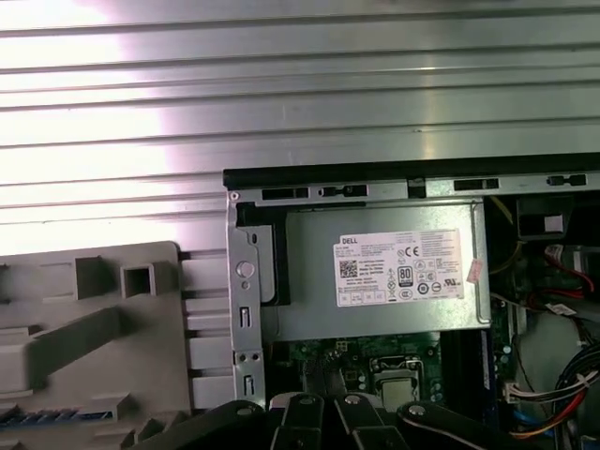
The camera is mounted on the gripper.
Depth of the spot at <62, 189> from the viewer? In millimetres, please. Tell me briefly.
The spot at <62, 189> is at a depth of 376 mm.
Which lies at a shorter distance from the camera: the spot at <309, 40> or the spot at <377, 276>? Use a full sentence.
When the spot at <309, 40> and the spot at <377, 276> are compared by distance to the camera, the closer is the spot at <377, 276>.
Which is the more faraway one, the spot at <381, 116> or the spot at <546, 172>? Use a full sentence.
Of the spot at <381, 116> and the spot at <546, 172>, the one with the larger depth is the spot at <381, 116>.
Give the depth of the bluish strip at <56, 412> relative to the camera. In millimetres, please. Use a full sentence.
The bluish strip at <56, 412> appears at a camera distance of 352 mm.
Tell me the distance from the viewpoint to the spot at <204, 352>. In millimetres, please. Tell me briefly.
The spot at <204, 352> sits 374 mm from the camera.
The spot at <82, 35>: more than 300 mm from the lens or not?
yes
